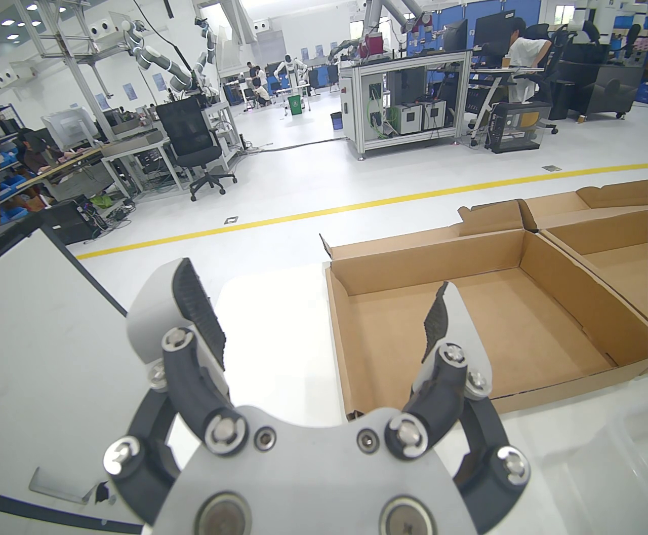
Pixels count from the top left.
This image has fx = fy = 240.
<question>In terms of depth, which comes first from the camera: the spot at <224, 216> or the spot at <318, 402>?</question>
<answer>the spot at <318, 402></answer>
<question>Need to know if the spot at <172, 220> is further from the camera than the spot at <171, 149>.</question>
<answer>nope</answer>
<question>Estimate how far the spot at <316, 355> lies from the spot at <302, 196> in the physical scene. (Unit: feet)</question>
<answer>approximately 7.4 ft</answer>
<question>From where this photo was taken, how far away is the spot at <302, 196>, in feet?</question>
<answer>approximately 7.9 ft</answer>
<question>What's the z-distance of the spot at <316, 355> from the camera, in feet?</question>
<answer>approximately 1.1 ft</answer>
<question>How far from the camera would you say the spot at <532, 301> is, in feet?</question>
<answer>approximately 1.1 ft</answer>
